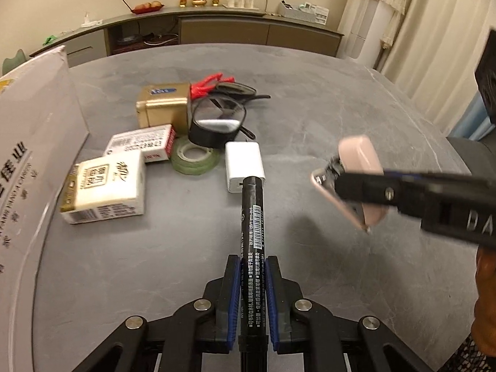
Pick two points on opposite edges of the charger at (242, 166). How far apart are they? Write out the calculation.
True size ≈ 3.1 cm
Endpoints: (226, 167), (262, 165)
Size in pixels = √((262 − 226)² + (167 − 165)²) = 36 px
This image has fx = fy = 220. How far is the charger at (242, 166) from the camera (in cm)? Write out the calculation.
Distance from the camera = focal length × true size ÷ size in pixels = 220 × 3.1 ÷ 36 = 18.9 cm
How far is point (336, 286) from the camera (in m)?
0.154
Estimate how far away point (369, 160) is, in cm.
12.5
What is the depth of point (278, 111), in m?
0.273
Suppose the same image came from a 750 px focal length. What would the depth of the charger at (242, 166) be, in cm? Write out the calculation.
Distance from the camera = focal length × true size ÷ size in pixels = 750 × 3.1 ÷ 36 = 64.6 cm
